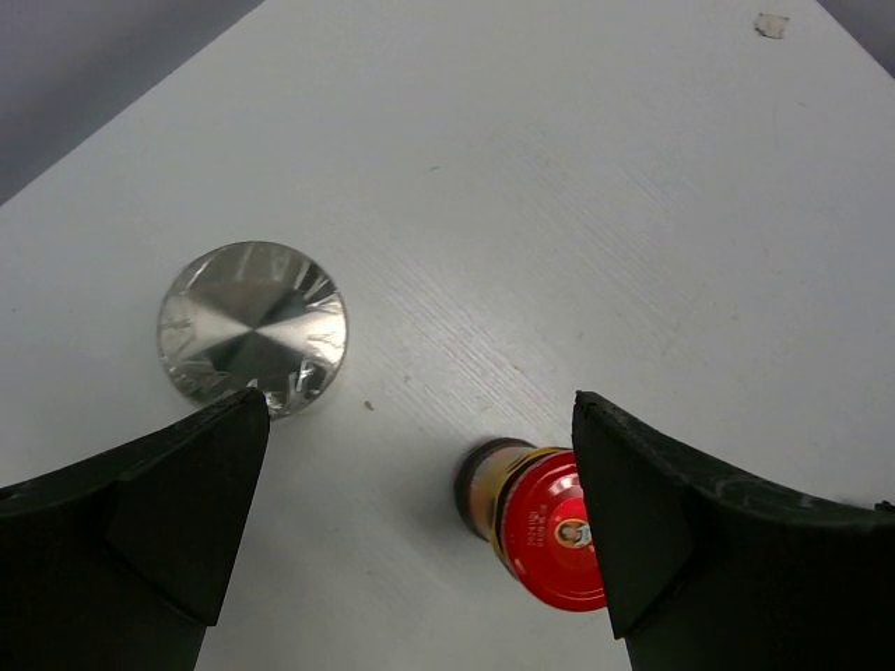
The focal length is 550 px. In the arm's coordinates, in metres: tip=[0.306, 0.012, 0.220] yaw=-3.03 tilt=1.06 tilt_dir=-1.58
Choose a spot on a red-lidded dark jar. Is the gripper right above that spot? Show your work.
Red-lidded dark jar: at (553, 529)
Going straight down, the gripper lands at: (365, 420)
Gap right in the picture ≈ 0.068 m
Gap up in the picture ≈ -0.047 m
Picture right, in the arm's axes = (cos(yaw), sin(yaw)) = (cos(-3.03), sin(-3.03)) = (-0.994, -0.111)
Picture up, in the arm's axes = (-sin(yaw), cos(yaw)) = (0.111, -0.994)
Move = gap right * picture right + gap up * picture up = 0.068 * (-0.994, -0.111) + (-0.047) * (0.111, -0.994) = (-0.073, 0.039) m
Target = tip + move = (0.306, 0.012) + (-0.073, 0.039) = (0.233, 0.051) m
Distance to move = sqrt((-0.073)^2 + 0.039^2) = 0.083 m
Lined up (within 0.02 m)? 0.083 >= 0.02, so no
